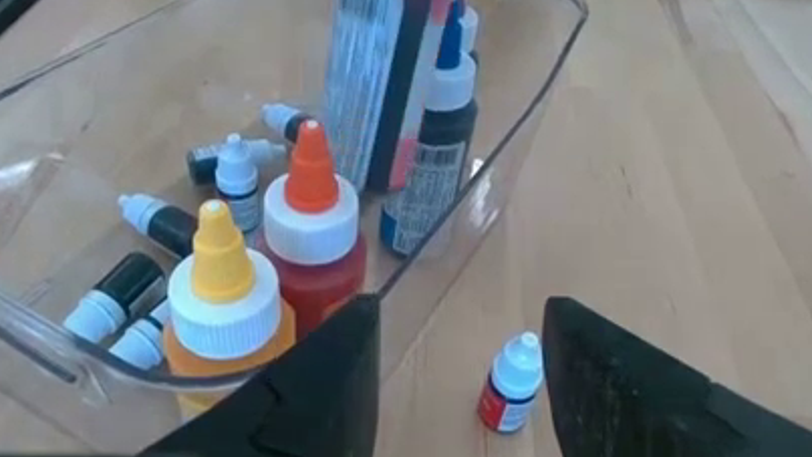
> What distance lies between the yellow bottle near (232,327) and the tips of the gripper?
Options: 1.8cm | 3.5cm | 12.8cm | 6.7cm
6.7cm
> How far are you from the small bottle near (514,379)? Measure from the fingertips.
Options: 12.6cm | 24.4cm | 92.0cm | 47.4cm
12.6cm
